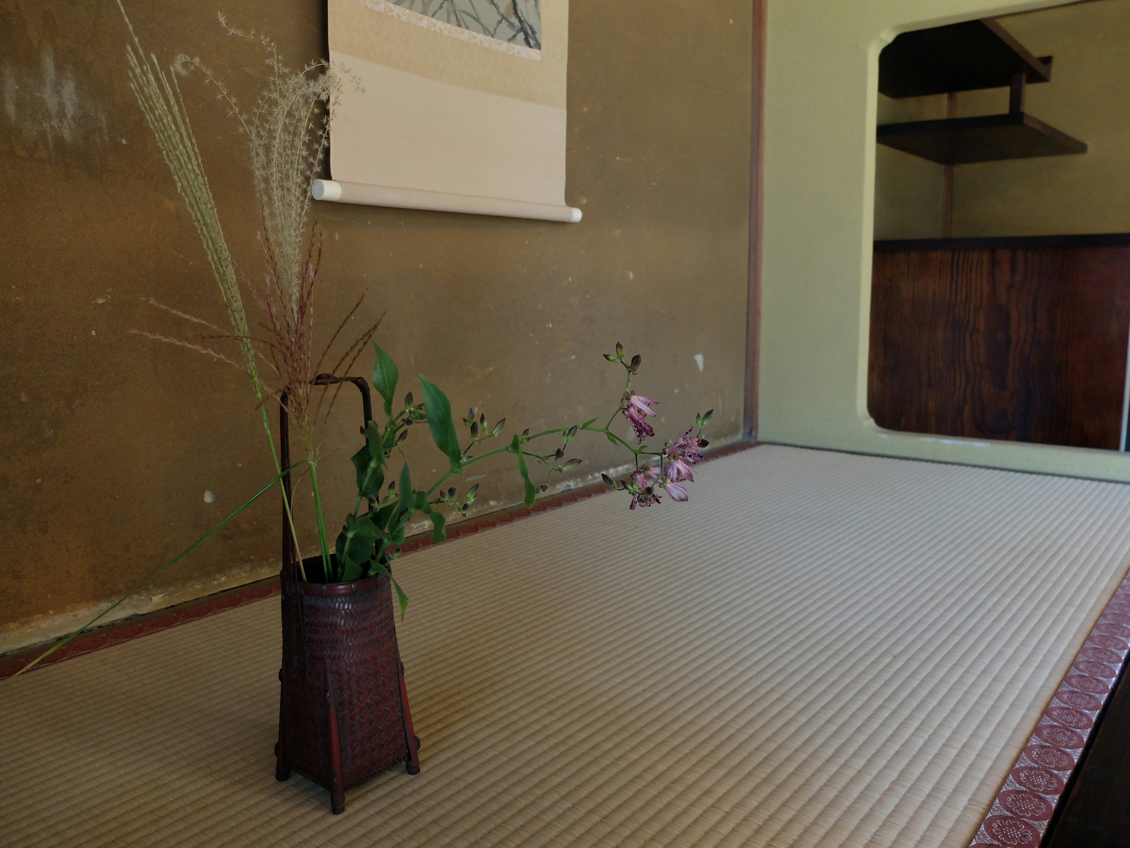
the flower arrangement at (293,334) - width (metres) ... 0.60
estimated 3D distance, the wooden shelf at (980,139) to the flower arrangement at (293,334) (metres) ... 2.59
